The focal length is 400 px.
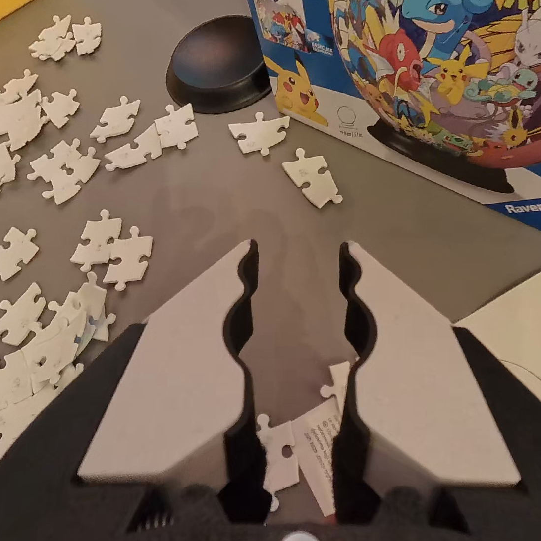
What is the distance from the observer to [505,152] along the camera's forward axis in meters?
0.172

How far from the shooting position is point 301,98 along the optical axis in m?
0.239

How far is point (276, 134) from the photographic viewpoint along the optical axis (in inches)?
10.21

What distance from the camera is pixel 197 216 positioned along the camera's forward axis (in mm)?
249

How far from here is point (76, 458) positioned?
66 mm

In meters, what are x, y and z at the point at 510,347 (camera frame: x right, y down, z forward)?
(0.112, 0.036, 0.175)

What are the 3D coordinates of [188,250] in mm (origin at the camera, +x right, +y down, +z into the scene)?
(-47, -10, 240)

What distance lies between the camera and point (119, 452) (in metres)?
0.067

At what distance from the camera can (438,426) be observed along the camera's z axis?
68 mm

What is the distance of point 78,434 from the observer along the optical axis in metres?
0.070

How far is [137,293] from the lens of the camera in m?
0.236
